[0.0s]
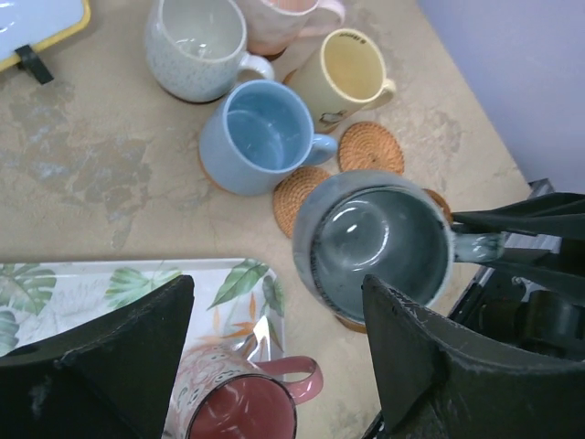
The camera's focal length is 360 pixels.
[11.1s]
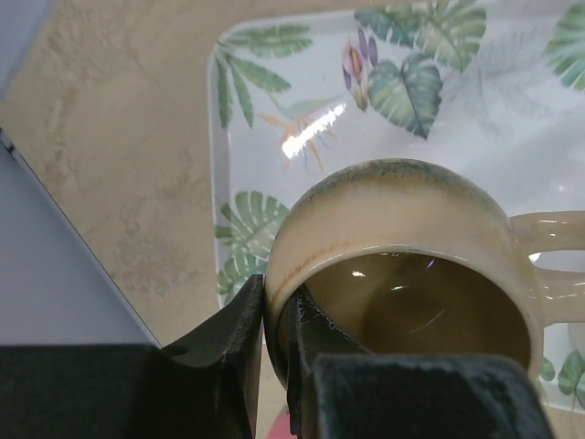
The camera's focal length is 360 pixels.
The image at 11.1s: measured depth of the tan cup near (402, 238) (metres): 0.100
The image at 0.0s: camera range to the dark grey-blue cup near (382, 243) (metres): 0.224
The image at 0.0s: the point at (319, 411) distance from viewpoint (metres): 0.423
